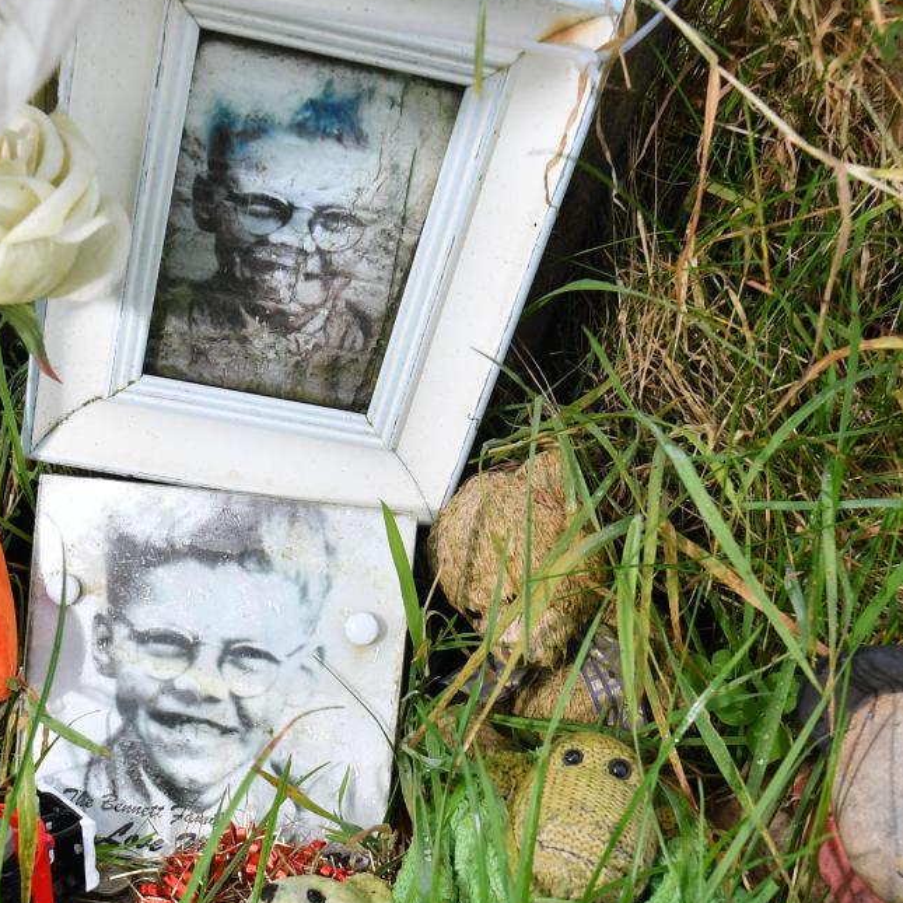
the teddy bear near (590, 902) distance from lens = 22.1 inches
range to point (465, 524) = 26.5 inches
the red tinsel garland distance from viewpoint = 25.6 inches
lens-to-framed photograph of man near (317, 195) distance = 25.0 inches
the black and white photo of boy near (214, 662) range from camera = 26.9 inches
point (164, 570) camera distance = 27.0 inches
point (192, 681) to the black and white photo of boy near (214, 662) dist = 0.5 inches
